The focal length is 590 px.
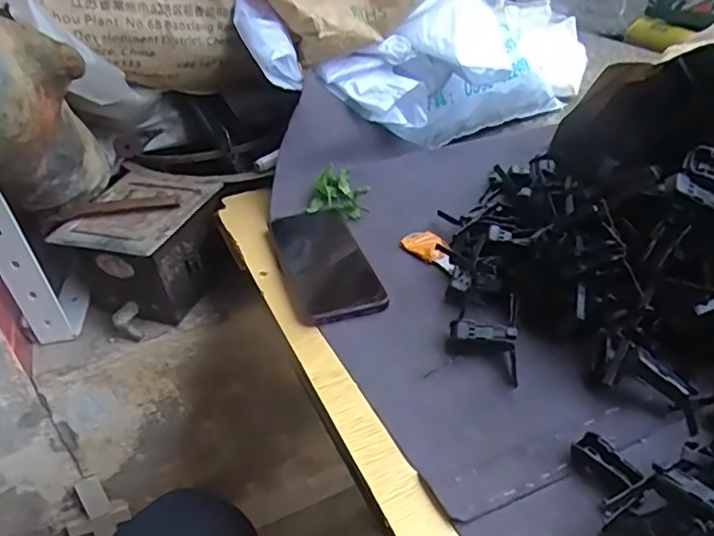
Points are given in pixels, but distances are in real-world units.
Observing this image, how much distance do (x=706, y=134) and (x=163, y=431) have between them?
636 millimetres

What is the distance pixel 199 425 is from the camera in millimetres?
731

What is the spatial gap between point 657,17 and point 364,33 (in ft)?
3.265

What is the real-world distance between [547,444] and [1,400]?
1.715ft

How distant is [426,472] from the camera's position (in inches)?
14.73

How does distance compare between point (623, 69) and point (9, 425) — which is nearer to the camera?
point (623, 69)

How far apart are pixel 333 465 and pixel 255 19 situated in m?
0.623

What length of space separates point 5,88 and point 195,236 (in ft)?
0.837

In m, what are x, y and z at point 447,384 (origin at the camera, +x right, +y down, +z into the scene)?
(0.068, 0.087, 0.440)

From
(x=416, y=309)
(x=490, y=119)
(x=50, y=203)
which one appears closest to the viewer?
(x=416, y=309)

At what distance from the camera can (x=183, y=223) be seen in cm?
61.5

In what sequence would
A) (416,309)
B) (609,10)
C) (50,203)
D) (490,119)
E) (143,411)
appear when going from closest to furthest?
(416,309) → (50,203) → (143,411) → (490,119) → (609,10)

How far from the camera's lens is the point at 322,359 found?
0.463m

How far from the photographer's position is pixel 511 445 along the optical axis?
0.392 meters

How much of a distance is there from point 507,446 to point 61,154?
46.5 cm

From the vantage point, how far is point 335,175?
66.9 centimetres

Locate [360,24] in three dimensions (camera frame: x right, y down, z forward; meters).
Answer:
(0.004, -0.275, 0.667)

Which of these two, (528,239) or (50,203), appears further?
(50,203)

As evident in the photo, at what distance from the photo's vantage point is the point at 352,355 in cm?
46.4

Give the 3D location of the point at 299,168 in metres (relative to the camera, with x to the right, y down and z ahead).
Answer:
(-0.067, -0.115, 0.685)

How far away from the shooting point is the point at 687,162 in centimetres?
44.8

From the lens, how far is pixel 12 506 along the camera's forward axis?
2.187ft

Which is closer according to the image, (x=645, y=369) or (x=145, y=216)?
(x=645, y=369)
